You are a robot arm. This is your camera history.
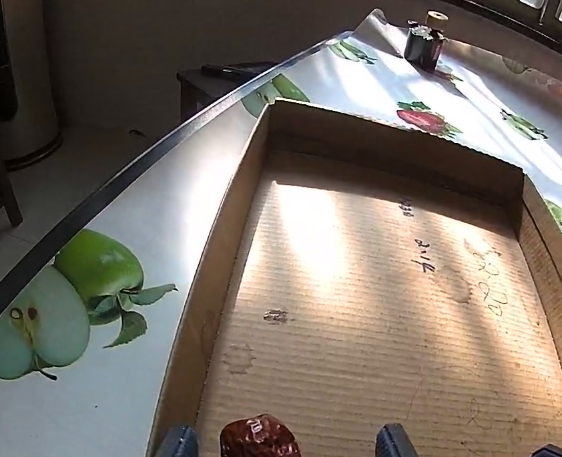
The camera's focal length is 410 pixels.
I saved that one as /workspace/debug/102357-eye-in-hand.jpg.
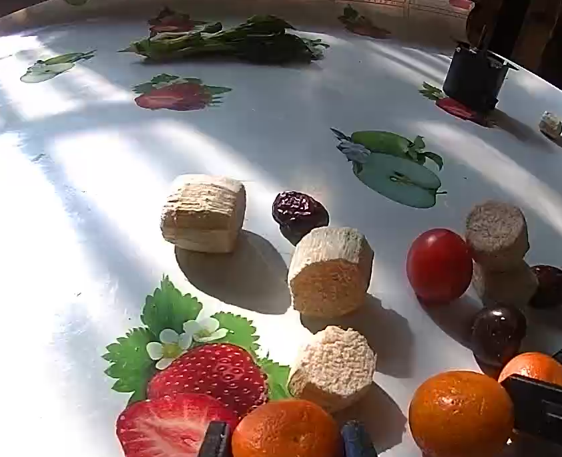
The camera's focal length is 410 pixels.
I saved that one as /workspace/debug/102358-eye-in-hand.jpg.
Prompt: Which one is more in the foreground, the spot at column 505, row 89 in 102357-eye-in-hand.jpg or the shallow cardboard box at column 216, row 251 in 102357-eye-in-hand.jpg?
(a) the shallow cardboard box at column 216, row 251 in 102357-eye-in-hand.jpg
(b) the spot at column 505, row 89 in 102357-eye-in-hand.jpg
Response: a

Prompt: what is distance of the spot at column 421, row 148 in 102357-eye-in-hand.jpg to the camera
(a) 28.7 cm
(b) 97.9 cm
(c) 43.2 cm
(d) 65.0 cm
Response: a

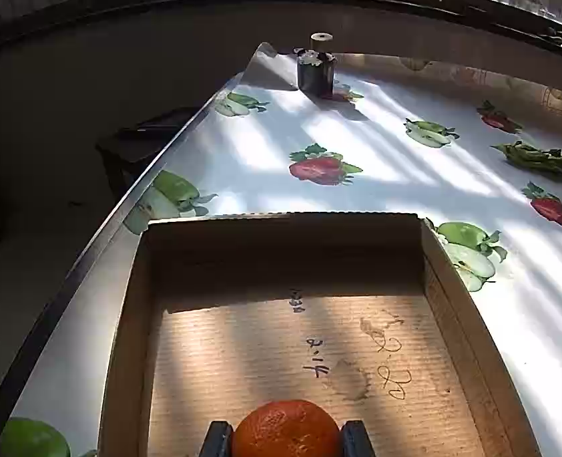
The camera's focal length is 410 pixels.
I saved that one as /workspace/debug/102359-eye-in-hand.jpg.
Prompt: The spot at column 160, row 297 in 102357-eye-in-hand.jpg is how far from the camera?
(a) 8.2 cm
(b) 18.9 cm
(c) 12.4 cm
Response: b

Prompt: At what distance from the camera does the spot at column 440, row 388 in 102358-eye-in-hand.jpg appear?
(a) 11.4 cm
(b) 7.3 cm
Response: a

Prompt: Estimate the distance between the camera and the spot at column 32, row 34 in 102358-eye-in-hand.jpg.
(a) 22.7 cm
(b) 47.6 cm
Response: b

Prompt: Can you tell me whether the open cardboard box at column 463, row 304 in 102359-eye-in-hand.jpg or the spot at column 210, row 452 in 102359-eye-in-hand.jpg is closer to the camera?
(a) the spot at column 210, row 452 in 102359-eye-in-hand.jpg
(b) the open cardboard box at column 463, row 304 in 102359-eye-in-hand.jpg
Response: a

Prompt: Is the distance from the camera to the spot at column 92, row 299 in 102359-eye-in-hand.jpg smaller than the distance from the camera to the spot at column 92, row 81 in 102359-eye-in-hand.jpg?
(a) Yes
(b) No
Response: a

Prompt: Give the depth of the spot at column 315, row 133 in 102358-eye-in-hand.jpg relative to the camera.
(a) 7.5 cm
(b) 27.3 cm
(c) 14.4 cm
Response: b

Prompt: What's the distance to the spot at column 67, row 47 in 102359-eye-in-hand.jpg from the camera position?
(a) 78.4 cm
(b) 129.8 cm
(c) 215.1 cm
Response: b

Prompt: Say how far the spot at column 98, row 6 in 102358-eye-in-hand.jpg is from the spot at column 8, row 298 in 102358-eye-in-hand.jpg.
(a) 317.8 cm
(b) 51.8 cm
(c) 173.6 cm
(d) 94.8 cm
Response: b

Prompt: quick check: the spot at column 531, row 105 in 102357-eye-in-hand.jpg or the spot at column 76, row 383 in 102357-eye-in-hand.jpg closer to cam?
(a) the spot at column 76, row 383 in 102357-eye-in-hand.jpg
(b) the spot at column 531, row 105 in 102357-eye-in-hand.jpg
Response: a

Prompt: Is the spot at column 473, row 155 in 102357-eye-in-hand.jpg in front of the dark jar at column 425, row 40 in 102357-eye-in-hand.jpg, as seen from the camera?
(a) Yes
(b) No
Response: a

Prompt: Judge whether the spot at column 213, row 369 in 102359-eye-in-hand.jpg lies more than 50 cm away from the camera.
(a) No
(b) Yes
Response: a

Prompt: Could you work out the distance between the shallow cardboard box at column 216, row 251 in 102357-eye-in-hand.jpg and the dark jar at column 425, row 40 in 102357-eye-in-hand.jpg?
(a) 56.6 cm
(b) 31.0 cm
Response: a

